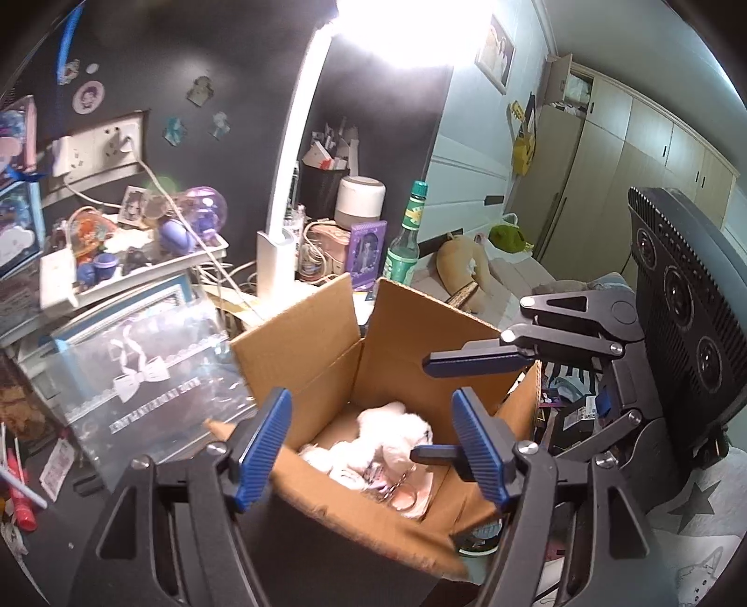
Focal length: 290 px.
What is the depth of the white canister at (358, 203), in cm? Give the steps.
Physical size ~ 8.8 cm
Edge pixels: (336, 199), (382, 208)
Apparent size = sqrt((382 - 336)**2 + (208 - 199)**2) = 47 px
Distance = focal length * physical size / apparent size = 290 * 8.8 / 47 = 54.3 cm
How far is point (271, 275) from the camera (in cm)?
41.3
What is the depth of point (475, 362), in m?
0.141
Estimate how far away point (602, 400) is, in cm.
11.1
